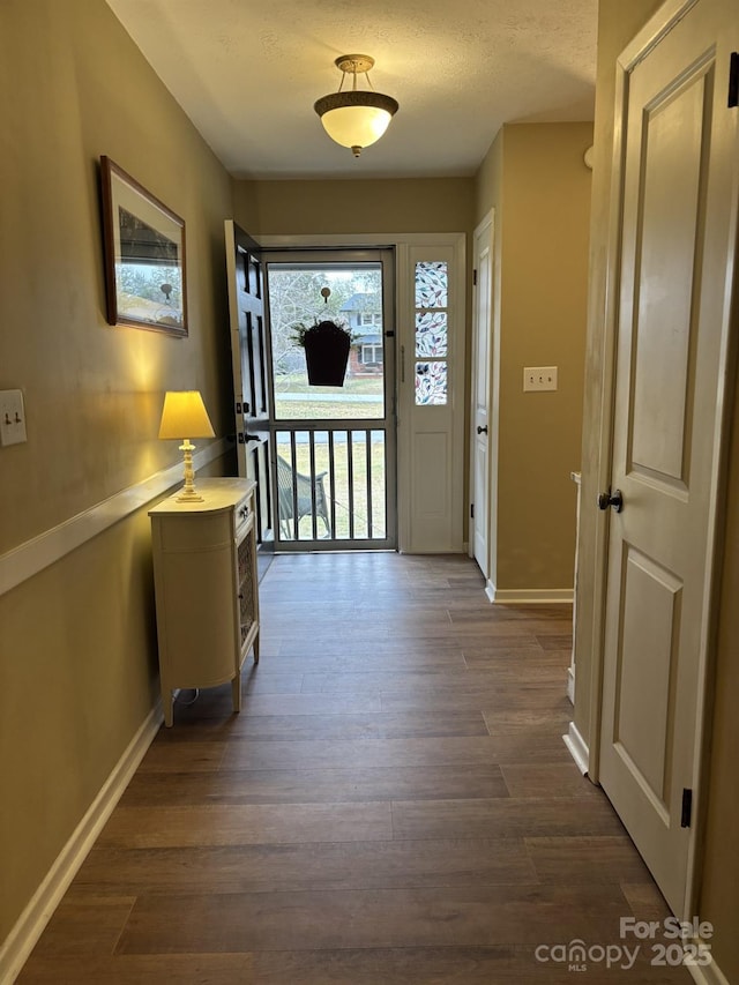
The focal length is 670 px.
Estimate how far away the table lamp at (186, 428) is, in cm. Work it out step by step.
Edges: (168, 391), (200, 500)
Actual size ≈ 40.0 cm
Apparent size = √((200 - 168)² + (500 - 391)²) = 114 px
Distance from the camera = focal length · actual size / apparent size = 670 · 40.0 / 114 = 235.1 cm
